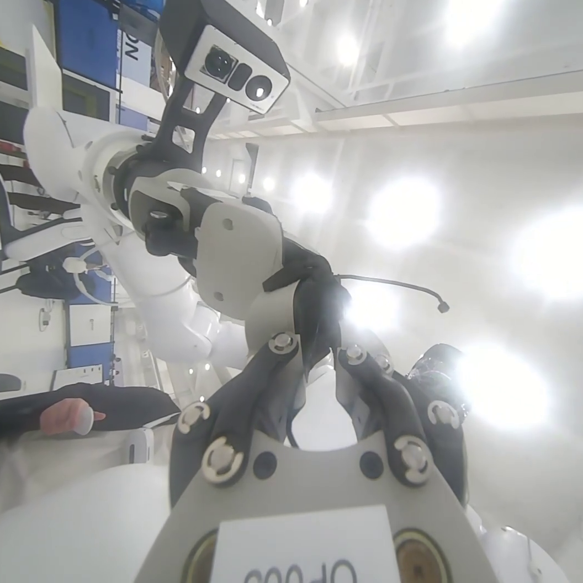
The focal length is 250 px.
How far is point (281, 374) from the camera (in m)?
0.086
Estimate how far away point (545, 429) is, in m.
3.891
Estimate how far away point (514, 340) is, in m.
3.924
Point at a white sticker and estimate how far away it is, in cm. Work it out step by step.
Position in the image: (349, 545)
Opposite edges: (217, 544), (393, 544)
Size in pixels = 393 - 217 = 176 px
Real size ≈ 3.4 cm
Distance = focal length × real size / size in pixels = 250 × 3.4 / 176 = 4.8 cm
